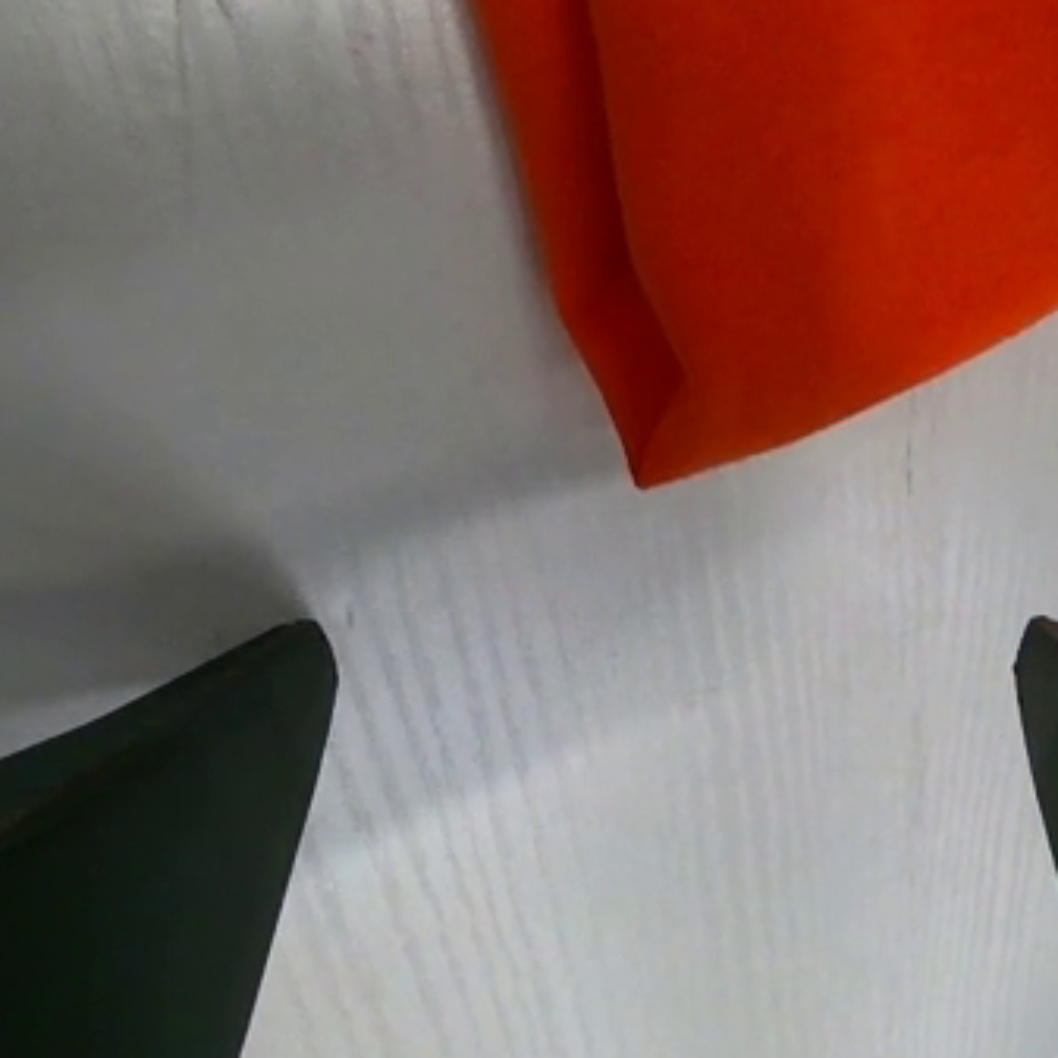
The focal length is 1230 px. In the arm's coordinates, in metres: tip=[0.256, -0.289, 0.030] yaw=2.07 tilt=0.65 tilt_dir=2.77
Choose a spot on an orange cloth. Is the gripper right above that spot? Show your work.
Orange cloth: pixel (893, 39)
Where the gripper would land: (550, 576)
Offset right in the picture ≈ 0.036 m
Offset up in the picture ≈ 0.068 m
Picture right, in the arm's axes = (cos(yaw), sin(yaw)) = (cos(2.07), sin(2.07)) = (-0.479, 0.878)
Picture up, in the arm's axes = (-sin(yaw), cos(yaw)) = (-0.878, -0.479)
Move = offset right × picture right + offset up × picture up = 0.036 × (-0.479, 0.878) + 0.068 × (-0.878, -0.479) = (-0.077, -0.001) m
Goal = tip + move = (0.256, -0.289) + (-0.077, -0.001) = (0.179, -0.290) m
Distance to move = √((-0.077)² + (-0.001)²) = 0.077 m
Lined up (within 0.02 m)? 0.077 ≥ 0.02, so no
